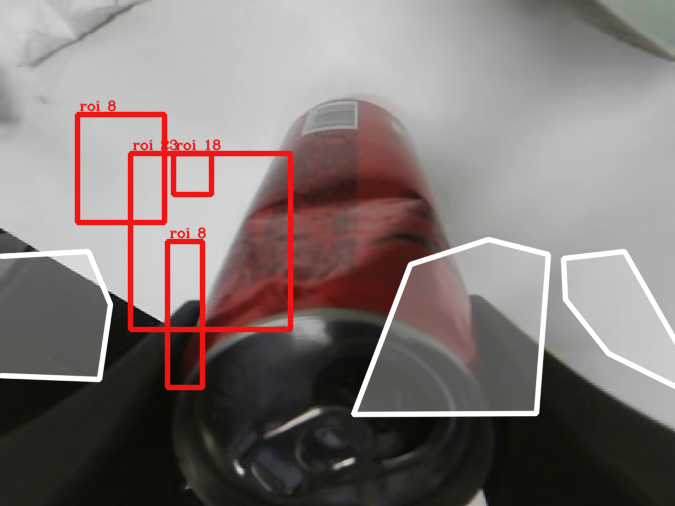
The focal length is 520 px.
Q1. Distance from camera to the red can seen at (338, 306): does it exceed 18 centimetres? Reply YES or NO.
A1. NO

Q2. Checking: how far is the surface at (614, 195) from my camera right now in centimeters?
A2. Its depth is about 22 centimetres.

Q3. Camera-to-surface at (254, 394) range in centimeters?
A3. It's 8 centimetres away.

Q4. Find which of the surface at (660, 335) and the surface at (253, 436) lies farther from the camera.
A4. the surface at (660, 335)

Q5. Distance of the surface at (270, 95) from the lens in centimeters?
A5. Approximately 22 centimetres.

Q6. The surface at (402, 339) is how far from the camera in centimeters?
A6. About 8 centimetres from the camera.

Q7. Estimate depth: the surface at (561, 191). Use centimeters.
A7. That's 22 centimetres.

